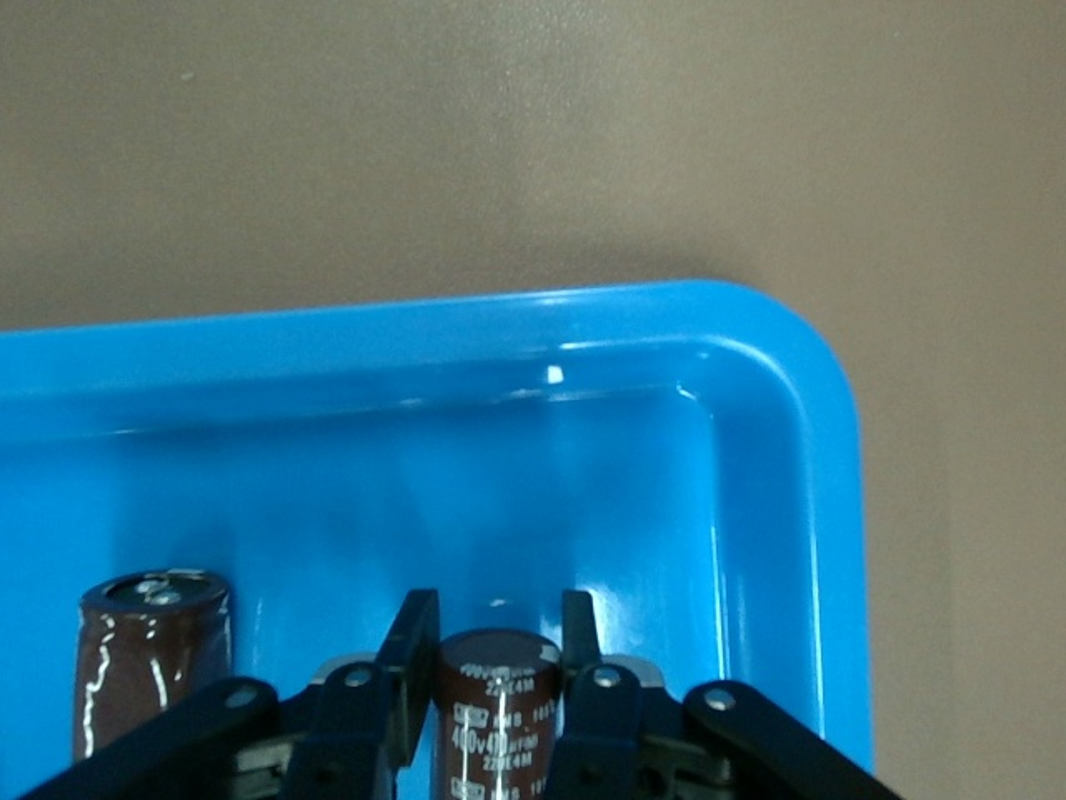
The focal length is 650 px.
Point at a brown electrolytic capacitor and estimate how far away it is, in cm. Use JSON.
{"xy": [497, 702], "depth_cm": 12.7}
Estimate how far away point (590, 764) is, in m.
0.09
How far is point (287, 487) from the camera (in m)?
0.16
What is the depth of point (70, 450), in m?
0.16
